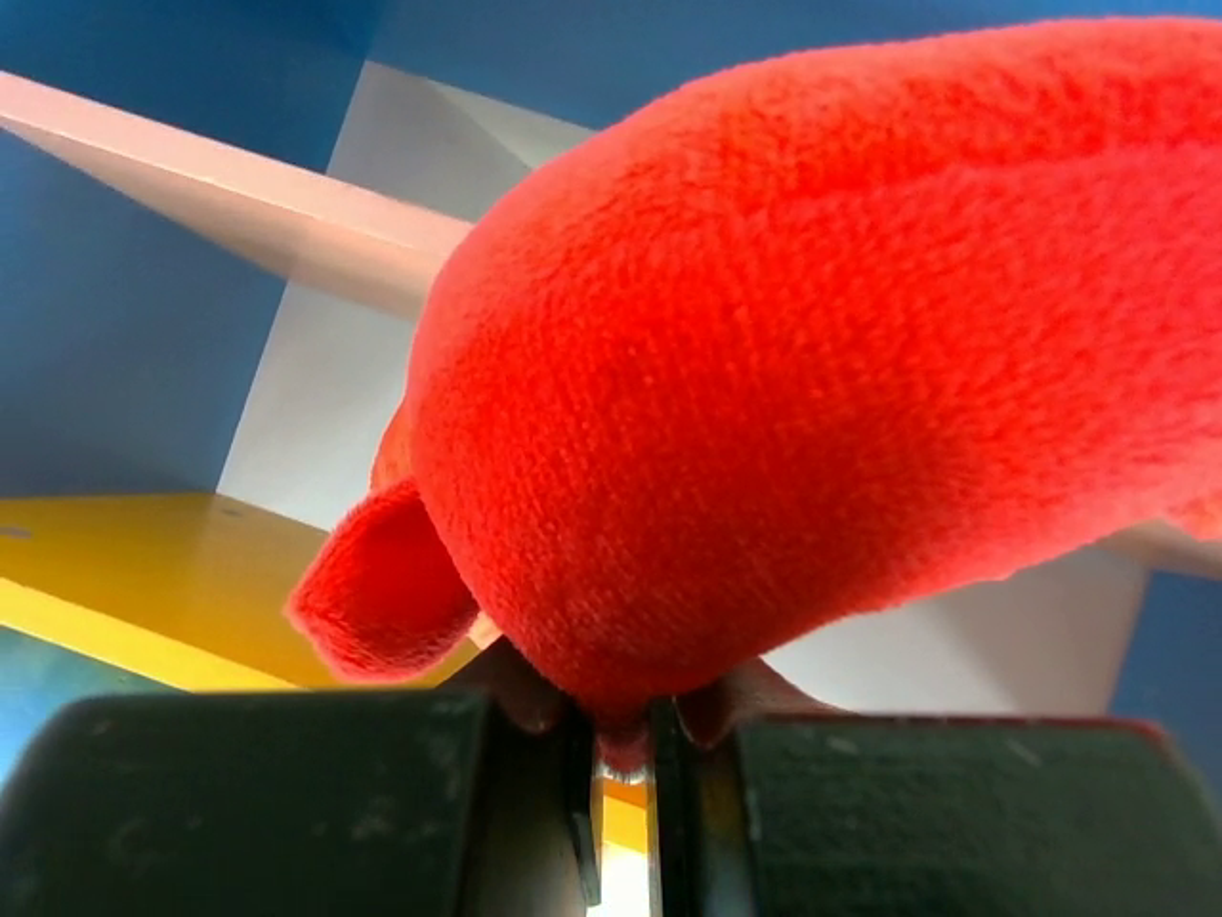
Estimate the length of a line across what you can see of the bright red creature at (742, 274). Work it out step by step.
True span ≈ 5.2 cm
Edges: (685, 87), (848, 616)
Apparent span = √((848 - 685)² + (616 - 87)²) = 554 px
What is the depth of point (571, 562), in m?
0.07
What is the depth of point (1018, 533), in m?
0.07
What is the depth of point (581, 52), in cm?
33.5
